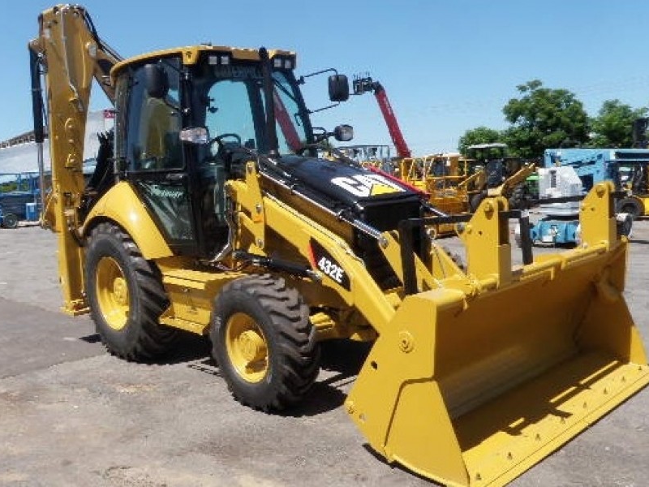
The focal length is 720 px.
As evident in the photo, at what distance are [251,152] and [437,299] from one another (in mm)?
2439

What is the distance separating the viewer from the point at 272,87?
20.0 ft

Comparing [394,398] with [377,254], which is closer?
[394,398]

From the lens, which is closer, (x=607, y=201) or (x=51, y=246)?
(x=607, y=201)

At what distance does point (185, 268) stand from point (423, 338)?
296cm

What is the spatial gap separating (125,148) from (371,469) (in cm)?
380

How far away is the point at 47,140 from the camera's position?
25.3ft

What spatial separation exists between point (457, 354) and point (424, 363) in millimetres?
751

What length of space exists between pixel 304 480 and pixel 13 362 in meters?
3.93

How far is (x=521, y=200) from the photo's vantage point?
546 cm

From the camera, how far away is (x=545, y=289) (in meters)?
4.72

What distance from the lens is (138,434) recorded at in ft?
15.5

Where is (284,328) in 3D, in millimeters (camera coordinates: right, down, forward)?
(-257, 543, 4635)

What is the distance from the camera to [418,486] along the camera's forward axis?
148 inches

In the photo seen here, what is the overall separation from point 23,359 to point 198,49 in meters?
3.37

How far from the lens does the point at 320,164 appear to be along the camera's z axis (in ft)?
18.4

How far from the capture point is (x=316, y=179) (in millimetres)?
5255

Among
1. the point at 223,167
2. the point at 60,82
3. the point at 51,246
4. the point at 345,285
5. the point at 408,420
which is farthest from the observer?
the point at 51,246

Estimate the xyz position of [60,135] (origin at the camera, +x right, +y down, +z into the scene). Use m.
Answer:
(-2.66, -1.08, 7.32)

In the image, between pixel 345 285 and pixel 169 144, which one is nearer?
pixel 345 285

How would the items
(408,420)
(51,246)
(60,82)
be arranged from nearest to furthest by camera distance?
(408,420) → (60,82) → (51,246)

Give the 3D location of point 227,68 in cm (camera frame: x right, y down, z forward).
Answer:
(-79, -142, 589)

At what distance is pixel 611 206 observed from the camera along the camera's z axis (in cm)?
506
